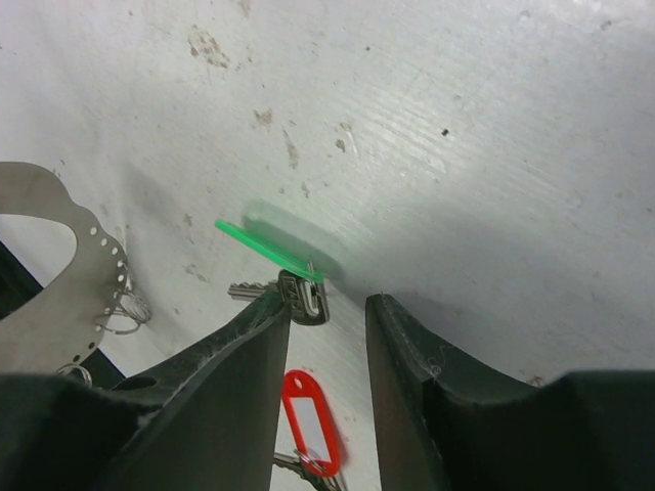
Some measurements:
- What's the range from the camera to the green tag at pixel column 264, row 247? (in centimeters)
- Approximately 17.2 cm.
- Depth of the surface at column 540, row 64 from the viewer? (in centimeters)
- Approximately 10.5 cm.
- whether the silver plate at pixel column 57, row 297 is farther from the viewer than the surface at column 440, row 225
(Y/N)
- Y.
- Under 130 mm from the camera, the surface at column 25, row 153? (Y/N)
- N.
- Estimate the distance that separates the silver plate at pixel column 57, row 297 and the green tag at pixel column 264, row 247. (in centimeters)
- Approximately 11.2 cm.
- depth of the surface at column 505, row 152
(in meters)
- Approximately 0.116 m.
